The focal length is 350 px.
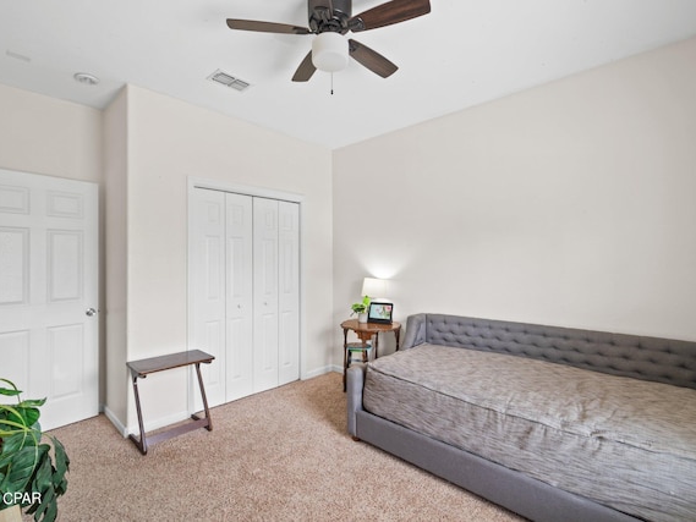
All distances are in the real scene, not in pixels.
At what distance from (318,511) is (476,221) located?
2.51 m

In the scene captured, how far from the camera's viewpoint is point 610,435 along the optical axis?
1678mm

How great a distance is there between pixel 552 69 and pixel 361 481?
3144 millimetres

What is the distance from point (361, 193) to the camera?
4056mm

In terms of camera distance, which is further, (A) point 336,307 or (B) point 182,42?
(A) point 336,307

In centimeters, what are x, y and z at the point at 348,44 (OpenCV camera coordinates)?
(0, -115, 186)

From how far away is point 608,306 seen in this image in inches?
101

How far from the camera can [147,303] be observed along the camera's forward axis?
279 cm

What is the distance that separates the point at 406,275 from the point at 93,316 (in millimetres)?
2883

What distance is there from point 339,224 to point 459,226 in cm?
152

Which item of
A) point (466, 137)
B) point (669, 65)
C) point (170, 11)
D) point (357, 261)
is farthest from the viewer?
point (357, 261)

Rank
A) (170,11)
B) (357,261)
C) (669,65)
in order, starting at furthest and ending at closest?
1. (357,261)
2. (669,65)
3. (170,11)

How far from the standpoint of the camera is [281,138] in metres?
3.79

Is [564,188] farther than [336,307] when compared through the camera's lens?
No

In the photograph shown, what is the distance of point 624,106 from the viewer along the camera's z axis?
8.17ft

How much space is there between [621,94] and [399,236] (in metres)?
2.06

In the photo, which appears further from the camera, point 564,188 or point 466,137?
point 466,137

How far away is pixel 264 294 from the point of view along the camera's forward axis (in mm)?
3680

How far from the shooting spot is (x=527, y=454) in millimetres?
1861

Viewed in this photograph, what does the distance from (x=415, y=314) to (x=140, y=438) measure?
252 cm

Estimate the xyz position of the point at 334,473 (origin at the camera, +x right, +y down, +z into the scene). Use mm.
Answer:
(-87, 1365, 2259)

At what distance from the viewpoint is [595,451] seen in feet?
5.53

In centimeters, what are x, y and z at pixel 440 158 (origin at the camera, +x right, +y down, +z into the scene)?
(90, -99, 340)
